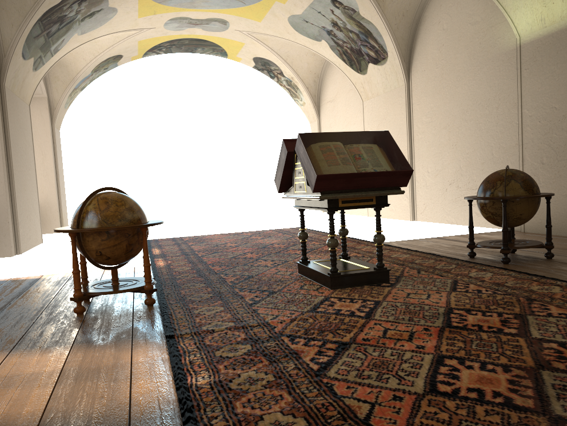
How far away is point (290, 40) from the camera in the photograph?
19061 mm

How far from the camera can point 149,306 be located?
5.99m

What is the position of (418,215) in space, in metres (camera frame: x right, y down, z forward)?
(4.13, 0.06, 15.54)

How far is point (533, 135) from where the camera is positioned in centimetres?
1074

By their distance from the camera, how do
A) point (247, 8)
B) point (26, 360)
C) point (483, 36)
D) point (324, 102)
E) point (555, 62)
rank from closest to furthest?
point (26, 360) < point (555, 62) < point (483, 36) < point (247, 8) < point (324, 102)

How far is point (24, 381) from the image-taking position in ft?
12.3

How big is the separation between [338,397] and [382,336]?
4.13ft

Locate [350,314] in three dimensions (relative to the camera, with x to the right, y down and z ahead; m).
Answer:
(0.66, 1.00, 4.99)

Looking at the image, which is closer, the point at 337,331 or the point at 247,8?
the point at 337,331

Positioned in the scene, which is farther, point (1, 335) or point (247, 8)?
point (247, 8)

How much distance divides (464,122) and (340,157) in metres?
8.17

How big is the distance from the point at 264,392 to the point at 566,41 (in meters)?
9.69

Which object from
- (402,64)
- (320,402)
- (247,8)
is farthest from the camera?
(247,8)

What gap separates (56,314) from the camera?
5908 mm

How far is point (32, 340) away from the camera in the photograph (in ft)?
15.9

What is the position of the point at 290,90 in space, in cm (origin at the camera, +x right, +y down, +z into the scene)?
(31, -570, 2383)

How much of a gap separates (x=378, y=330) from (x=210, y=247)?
7.62 meters

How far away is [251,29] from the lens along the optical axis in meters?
19.2

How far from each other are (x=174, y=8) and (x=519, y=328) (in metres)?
16.1

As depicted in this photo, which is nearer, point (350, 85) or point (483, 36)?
point (483, 36)

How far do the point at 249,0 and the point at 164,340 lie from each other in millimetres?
14502

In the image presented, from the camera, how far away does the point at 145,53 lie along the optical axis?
2181cm

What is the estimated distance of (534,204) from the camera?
7456mm
